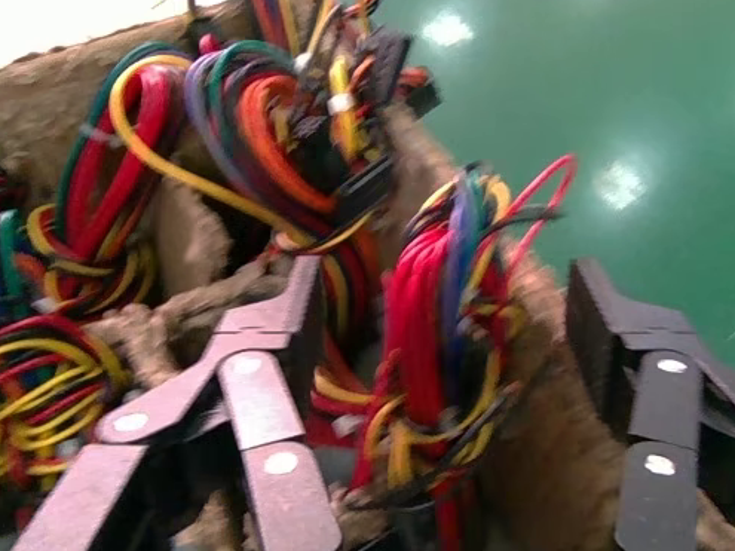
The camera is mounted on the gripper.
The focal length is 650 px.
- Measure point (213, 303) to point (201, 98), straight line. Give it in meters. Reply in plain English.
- A straight line from point (213, 303) to point (201, 98) would be 0.065 m long.
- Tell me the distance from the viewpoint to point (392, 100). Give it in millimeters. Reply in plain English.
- The distance between the lens and point (392, 100) is 222 mm.
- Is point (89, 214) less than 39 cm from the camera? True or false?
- true
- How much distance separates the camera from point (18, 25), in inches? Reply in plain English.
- Looking through the camera, point (18, 25) is about 26.4 in away.
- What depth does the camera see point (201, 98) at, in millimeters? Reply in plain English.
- The camera sees point (201, 98) at a depth of 182 mm.
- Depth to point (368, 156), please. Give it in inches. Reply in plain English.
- The z-distance from the camera to point (368, 156) is 8.2 in.
